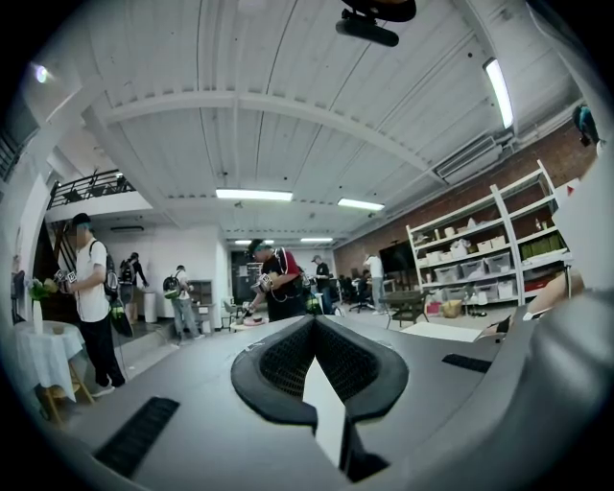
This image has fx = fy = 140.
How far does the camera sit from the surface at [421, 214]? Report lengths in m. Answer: 3.33 m
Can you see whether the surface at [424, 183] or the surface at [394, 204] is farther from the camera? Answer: the surface at [394, 204]
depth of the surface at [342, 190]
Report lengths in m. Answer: 3.09 m
